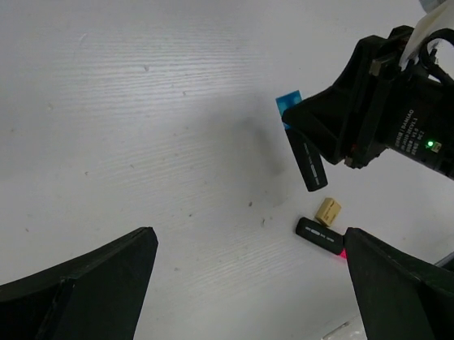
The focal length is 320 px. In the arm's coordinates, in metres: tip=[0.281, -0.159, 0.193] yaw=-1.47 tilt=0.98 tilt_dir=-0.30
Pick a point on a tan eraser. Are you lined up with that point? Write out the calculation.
Tan eraser: pixel (329, 210)
Going straight down, the gripper lands at: (161, 213)
Error right in the picture ~ 0.207 m
Error up in the picture ~ -0.003 m
Picture right, in the arm's axes = (cos(yaw), sin(yaw)) = (cos(-1.47), sin(-1.47)) = (0.101, -0.995)
Picture up, in the arm's axes = (-sin(yaw), cos(yaw)) = (0.995, 0.101)
Move = error right * picture right + error up * picture up = 0.207 * (0.101, -0.995) + (-0.003) * (0.995, 0.101) = (0.018, -0.206) m
Goal = tip + move = (0.281, -0.159) + (0.018, -0.206) = (0.299, -0.365) m
Length of the move = sqrt(0.018**2 + (-0.206)**2) = 0.207 m
Lined up (within 0.02 m)? 0.207 >= 0.02, so no
